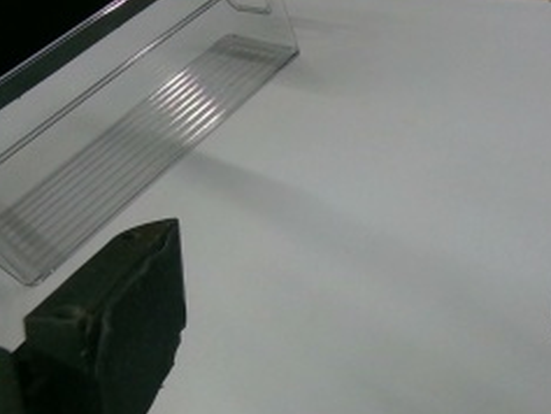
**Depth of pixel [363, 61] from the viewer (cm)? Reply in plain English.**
Roughly 35.2 centimeters.

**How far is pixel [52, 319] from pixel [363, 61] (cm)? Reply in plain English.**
My estimate is 32.2 centimeters.

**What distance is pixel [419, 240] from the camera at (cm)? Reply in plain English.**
I'd estimate 23.4 centimeters.

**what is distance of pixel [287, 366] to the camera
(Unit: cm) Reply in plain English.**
21.6 centimeters from the camera.

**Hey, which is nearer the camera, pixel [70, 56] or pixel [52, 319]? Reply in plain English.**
Pixel [52, 319] is closer.

